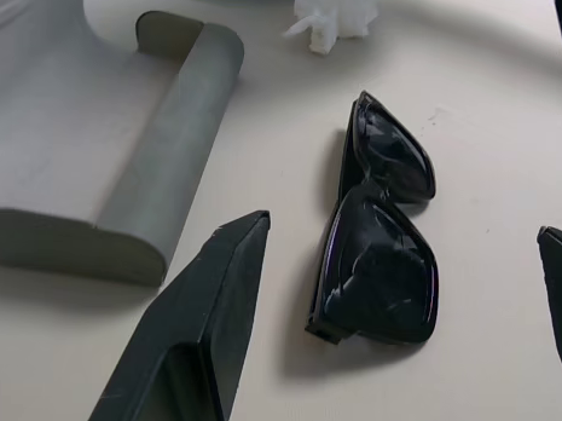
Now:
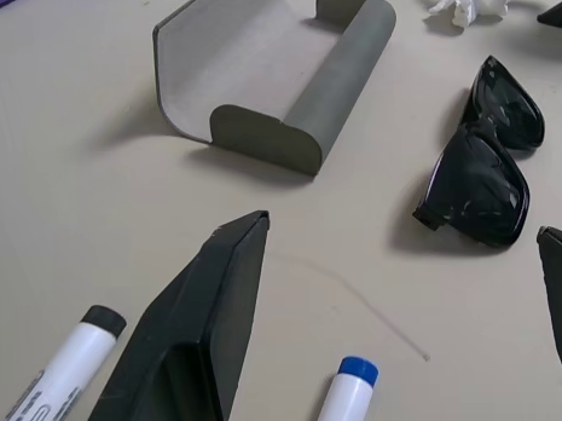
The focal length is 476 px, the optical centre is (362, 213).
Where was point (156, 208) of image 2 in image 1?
out of view
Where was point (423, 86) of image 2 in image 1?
[288, 132]
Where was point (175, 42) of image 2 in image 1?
out of view
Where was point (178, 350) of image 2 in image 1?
on the gripper
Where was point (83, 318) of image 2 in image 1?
out of view
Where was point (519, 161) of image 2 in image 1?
[414, 219]
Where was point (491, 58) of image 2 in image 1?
[364, 94]
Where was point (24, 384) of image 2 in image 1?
out of view
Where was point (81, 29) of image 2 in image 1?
out of view
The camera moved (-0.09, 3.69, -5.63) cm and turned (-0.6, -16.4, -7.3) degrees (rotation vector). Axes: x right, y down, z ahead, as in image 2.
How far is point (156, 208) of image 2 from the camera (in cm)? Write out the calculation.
Same point in image 1: out of view, so can't triangulate
Estimated depth ~ 21.0 cm
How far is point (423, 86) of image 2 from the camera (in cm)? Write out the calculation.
Same point in image 1: (288, 132)
Lens distortion: small
Without the rotation = (288, 132) rotated by (0.6, 16.4, 7.3) degrees = (436, 127)
Disparity in y = 127 - 86 = 41 px
Pixels from centre = 127 - 213 = -86 px
Depth = (focal length * move down - pixels from centre * move ahead) / disparity = (476 * 3.69 - (-86) * (-5.63)) / 41 = (1756.44 - 484.18) / 41 = 1272.26 / 41 = 31.0 cm
